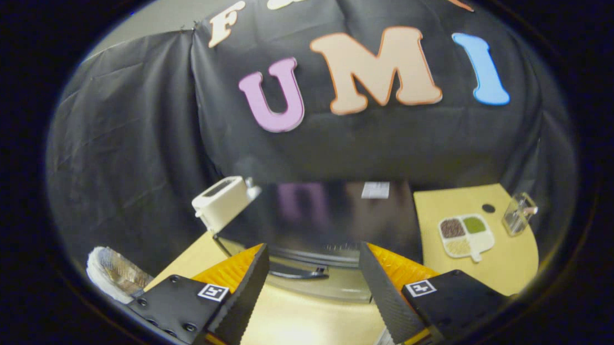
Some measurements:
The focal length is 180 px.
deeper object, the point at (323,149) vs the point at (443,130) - the point at (323,149)
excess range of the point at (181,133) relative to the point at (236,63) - 11 centimeters
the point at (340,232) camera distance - 23 centimeters
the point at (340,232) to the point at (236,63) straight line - 80 centimeters
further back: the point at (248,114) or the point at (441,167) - the point at (248,114)
